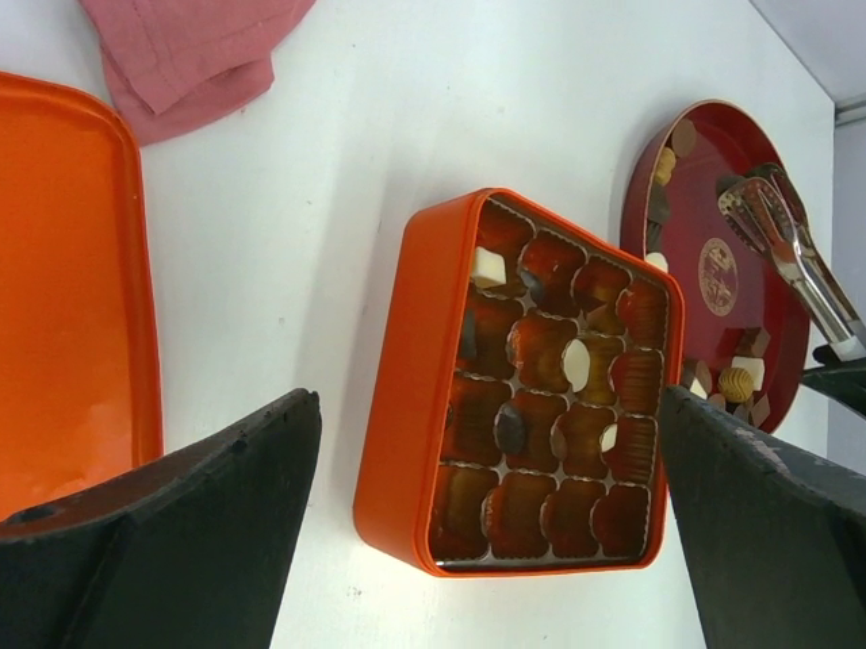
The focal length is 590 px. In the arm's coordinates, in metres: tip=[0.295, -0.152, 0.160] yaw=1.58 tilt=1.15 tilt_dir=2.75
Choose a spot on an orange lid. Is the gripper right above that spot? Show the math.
Orange lid: pixel (37, 425)
Going straight down, the gripper lands at: (270, 397)
Error right in the picture ≈ -0.083 m
Error up in the picture ≈ -0.009 m
Picture right, in the arm's axes = (cos(yaw), sin(yaw)) = (cos(1.58), sin(1.58)) = (-0.009, 1.000)
Picture up, in the arm's axes = (-sin(yaw), cos(yaw)) = (-1.000, -0.009)
Move = error right × picture right + error up × picture up = -0.083 × (-0.009, 1.000) + (-0.009) × (-1.000, -0.009) = (0.010, -0.083) m
Target = tip + move = (0.295, -0.152) + (0.010, -0.083) = (0.305, -0.235) m
Length of the move = √(0.010² + (-0.083)²) = 0.084 m
Lined up (within 0.02 m)? 0.084 ≥ 0.02, so no
